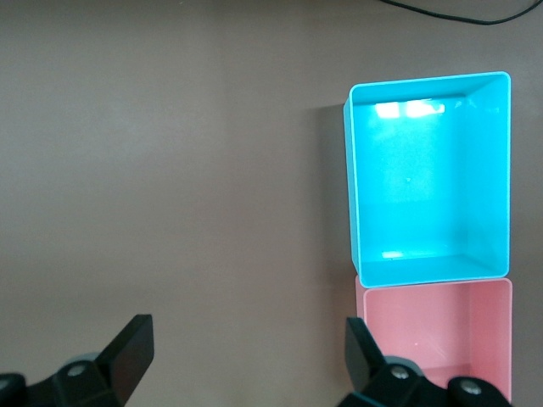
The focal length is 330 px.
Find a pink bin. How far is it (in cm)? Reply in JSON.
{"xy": [450, 326], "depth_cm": 63.2}
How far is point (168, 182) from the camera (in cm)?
61.2
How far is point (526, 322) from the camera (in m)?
0.627
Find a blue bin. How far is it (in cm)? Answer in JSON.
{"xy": [428, 140], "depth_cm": 59.5}
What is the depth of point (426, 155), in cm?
59.8
